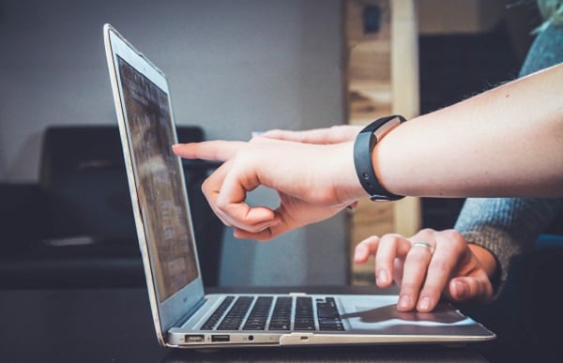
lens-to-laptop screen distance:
0.53 m
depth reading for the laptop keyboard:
0.51 m
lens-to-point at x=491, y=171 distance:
0.45 m
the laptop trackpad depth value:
0.49 m
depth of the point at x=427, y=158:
0.47 m
